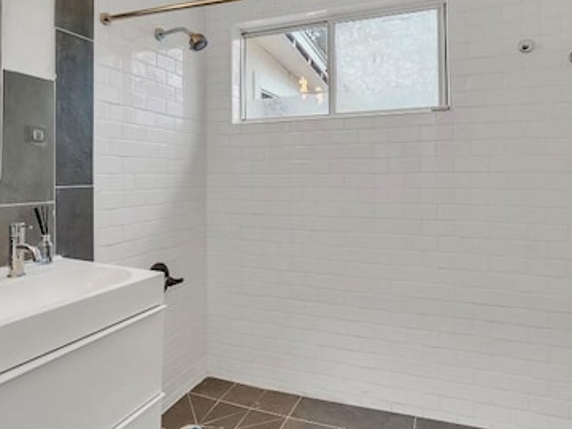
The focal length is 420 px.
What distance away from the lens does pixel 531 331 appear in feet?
7.00

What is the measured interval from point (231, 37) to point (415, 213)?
60.8 inches

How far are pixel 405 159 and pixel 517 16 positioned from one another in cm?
87

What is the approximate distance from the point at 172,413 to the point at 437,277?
1599 mm

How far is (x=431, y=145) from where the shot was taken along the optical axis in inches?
87.6

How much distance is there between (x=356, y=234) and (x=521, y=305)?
88 cm

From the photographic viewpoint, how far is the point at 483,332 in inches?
86.9

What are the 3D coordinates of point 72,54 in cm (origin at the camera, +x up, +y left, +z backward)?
(68, 91, -173)

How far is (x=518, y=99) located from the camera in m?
2.07

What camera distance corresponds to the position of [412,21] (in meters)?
2.33

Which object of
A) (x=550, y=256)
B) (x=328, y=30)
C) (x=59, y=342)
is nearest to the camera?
(x=59, y=342)

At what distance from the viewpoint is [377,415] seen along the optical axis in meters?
2.34

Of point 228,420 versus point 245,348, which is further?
point 245,348

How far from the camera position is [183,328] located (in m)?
2.52

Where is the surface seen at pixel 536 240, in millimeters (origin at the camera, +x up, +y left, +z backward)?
(-123, -1225, -2098)

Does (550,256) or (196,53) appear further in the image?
(196,53)

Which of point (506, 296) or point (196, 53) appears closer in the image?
point (506, 296)

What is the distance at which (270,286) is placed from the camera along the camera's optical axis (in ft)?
8.52

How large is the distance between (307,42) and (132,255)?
5.41ft

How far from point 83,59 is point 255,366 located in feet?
6.43

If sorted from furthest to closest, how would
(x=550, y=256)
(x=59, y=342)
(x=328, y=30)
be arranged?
1. (x=328, y=30)
2. (x=550, y=256)
3. (x=59, y=342)

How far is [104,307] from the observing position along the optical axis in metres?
1.22

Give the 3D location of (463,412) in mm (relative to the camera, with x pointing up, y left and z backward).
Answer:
(-1022, -919, -2262)
